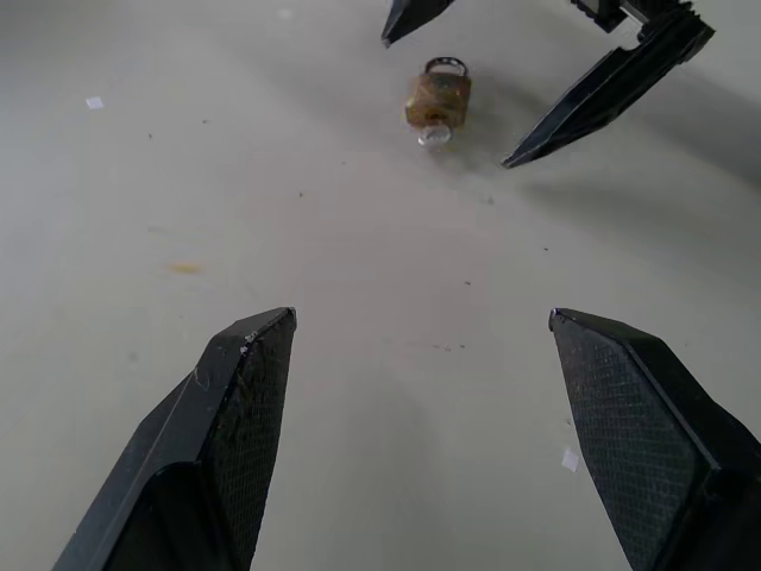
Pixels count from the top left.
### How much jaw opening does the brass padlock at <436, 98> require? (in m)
Roughly 0.025 metres

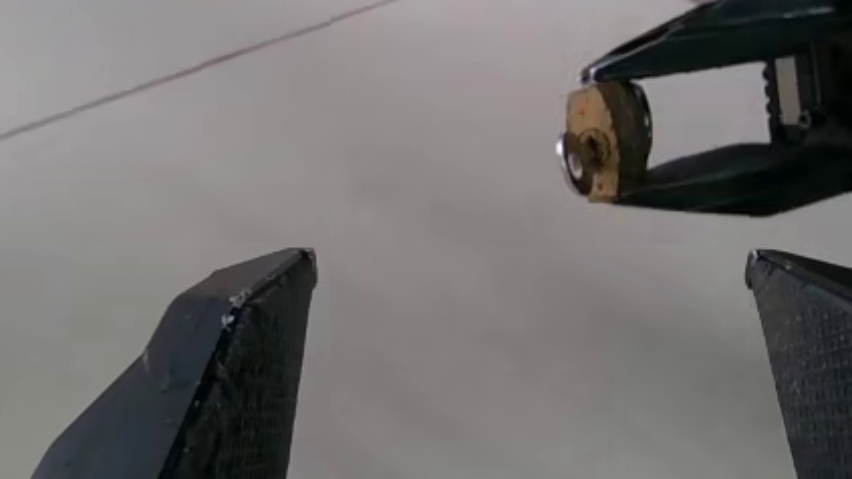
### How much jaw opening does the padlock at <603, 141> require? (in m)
Roughly 0.021 metres

